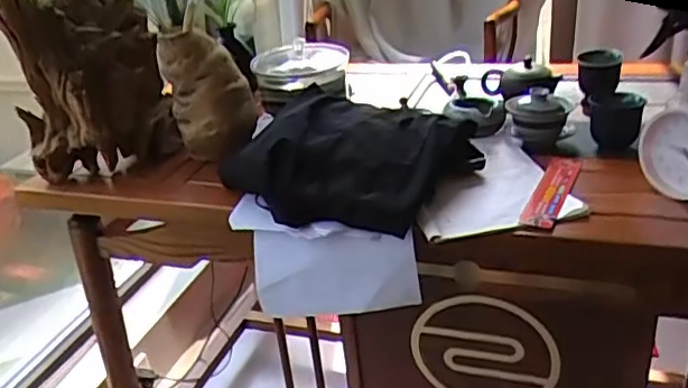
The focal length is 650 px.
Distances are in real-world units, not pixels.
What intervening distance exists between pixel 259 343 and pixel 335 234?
0.875 meters

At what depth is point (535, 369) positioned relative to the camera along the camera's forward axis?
1027mm

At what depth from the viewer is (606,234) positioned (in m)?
0.754

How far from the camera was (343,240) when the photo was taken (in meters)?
0.791

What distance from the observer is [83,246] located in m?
1.044

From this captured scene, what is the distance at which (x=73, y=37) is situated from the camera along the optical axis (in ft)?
3.155

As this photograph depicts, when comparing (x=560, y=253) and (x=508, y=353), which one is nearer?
(x=560, y=253)

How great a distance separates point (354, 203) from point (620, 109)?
453 mm

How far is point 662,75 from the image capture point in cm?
123.9

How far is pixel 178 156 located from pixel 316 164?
13.14 inches

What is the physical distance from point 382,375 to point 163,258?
1.418 ft

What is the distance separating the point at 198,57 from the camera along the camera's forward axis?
943mm

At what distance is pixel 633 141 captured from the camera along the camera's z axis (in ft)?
3.047

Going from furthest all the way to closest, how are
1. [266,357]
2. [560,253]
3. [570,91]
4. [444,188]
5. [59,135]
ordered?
[266,357]
[570,91]
[59,135]
[444,188]
[560,253]

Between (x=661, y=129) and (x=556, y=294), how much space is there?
24.3 centimetres

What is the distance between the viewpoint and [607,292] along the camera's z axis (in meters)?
0.809

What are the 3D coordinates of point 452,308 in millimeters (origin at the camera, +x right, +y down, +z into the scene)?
(172, 182, 1036)

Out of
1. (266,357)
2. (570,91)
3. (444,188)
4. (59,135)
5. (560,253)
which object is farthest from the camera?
(266,357)

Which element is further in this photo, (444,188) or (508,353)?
(508,353)

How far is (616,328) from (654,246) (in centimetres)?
17.3

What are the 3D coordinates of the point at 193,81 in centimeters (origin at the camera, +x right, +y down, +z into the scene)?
(-21.9, -16.4, 95.0)

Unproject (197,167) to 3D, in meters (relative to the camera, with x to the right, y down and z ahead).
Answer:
(-0.227, -0.041, 1.014)

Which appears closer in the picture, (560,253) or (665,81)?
(560,253)
